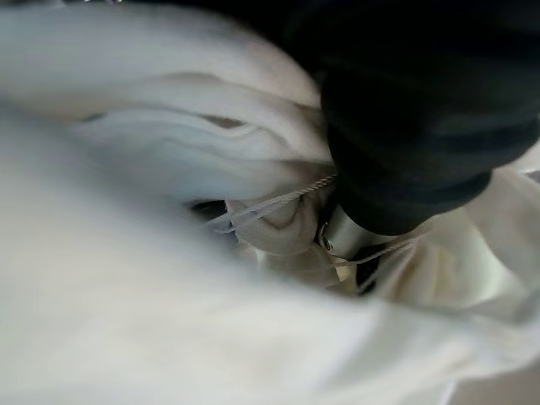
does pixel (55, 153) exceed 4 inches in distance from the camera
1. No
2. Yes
1
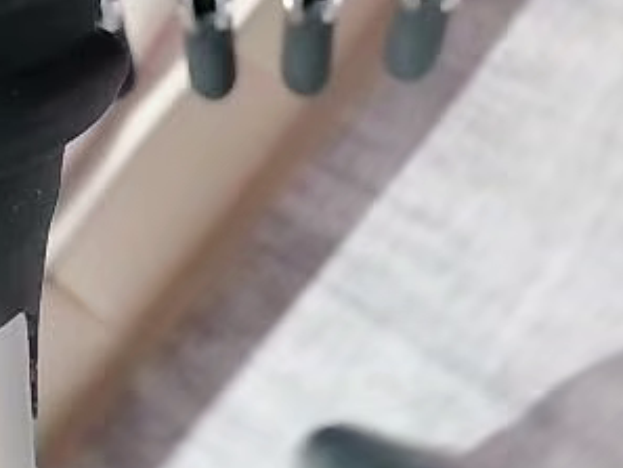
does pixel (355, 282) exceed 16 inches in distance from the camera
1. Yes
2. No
1
